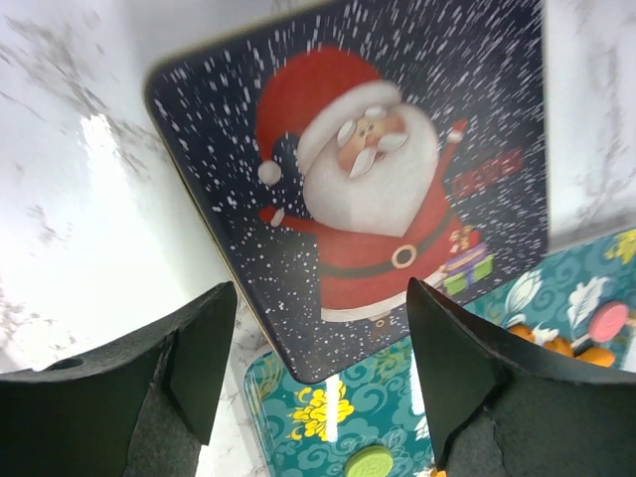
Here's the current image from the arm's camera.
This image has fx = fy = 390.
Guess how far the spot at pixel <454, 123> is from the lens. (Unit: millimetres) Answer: Approximately 169 millimetres.
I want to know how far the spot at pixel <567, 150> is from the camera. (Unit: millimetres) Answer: Approximately 284 millimetres.
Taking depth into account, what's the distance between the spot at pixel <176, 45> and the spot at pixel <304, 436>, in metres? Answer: Approximately 0.280 metres.
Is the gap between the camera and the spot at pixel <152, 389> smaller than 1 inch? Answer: No.
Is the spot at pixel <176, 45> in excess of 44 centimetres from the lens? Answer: No.
